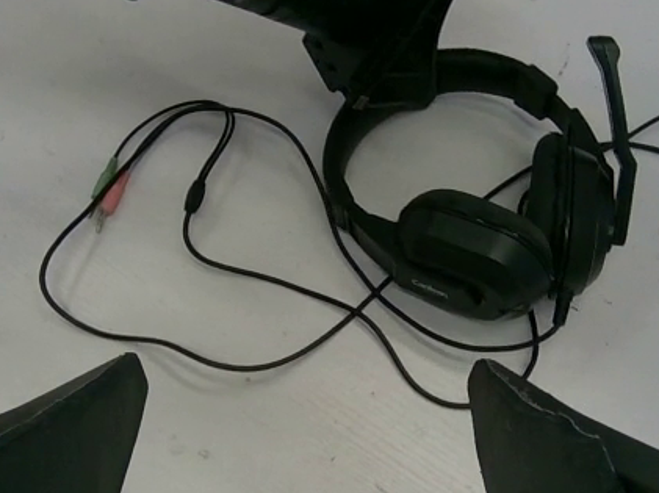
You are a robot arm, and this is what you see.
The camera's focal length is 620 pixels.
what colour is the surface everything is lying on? white or light grey
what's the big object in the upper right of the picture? a headset with a mic
Is the headphones at pixel (x=489, y=241) right of the gripper or left of it? Tell me briefly. Hmm, right.
Would a 0.076 metres advance of the TCP along its approach vector fall short of the headphones at pixel (x=489, y=241)? Yes
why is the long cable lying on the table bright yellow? the cable is actually black, not yellow.
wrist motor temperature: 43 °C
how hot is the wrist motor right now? the wrist motor is at 43 °c.
